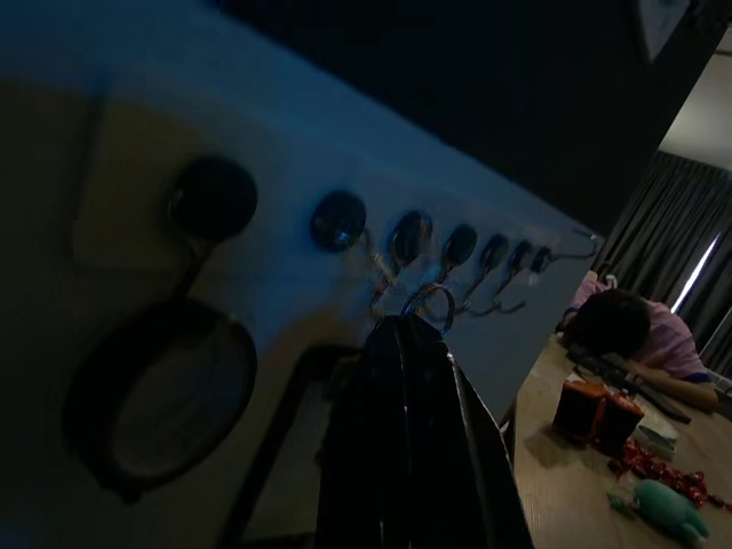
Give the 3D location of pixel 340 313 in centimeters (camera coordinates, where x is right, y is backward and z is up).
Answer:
(-1.0, -16.2, -1.4)

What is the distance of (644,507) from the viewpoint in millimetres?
655

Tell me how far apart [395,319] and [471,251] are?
115 millimetres

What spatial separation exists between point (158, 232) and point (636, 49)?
0.281 metres

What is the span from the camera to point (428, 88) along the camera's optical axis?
145 mm

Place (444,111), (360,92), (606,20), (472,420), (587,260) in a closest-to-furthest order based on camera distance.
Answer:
(472,420), (360,92), (444,111), (606,20), (587,260)

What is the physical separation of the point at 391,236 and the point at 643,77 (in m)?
0.235

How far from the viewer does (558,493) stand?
24.52 inches

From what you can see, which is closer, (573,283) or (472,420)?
(472,420)

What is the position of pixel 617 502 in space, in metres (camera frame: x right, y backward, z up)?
(0.348, -0.656, -0.322)

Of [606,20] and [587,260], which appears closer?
[606,20]

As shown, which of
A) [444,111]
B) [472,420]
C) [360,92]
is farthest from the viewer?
[444,111]

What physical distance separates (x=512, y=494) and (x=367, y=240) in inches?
3.87

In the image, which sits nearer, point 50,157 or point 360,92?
point 50,157

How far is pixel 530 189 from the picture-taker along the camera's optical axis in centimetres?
23.7

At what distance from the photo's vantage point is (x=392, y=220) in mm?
159

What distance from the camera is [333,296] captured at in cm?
15.5

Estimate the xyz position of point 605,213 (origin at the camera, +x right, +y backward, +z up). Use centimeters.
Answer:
(18.5, -36.5, 4.7)

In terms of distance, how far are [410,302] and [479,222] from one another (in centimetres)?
6.3

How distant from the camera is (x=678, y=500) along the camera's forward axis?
25.84 inches

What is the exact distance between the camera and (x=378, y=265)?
166 millimetres

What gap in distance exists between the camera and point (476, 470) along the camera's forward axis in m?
0.068

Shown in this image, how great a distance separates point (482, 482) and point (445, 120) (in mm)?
123
